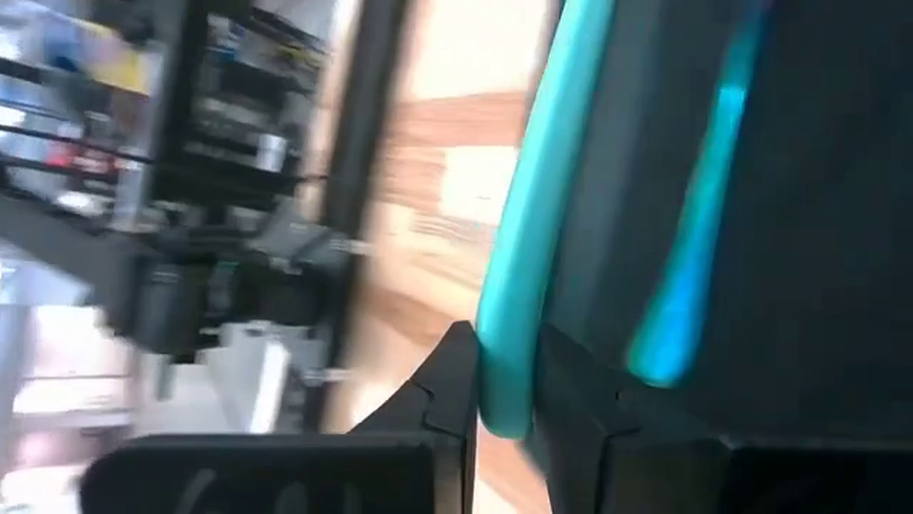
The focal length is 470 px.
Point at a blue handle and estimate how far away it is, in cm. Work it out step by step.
Position in the image: (515, 286)
Opposite edges: (503, 208), (562, 219)
Span in pixels = sqrt((562 - 503)^2 + (219 - 208)^2) = 60 px
Real span: about 1.2 cm
Depth = focal length * real span / span in pixels = 470 * 1.2 / 60 = 9.4 cm
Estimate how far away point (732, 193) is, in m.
0.16
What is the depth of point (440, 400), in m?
0.07
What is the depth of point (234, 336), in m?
0.36
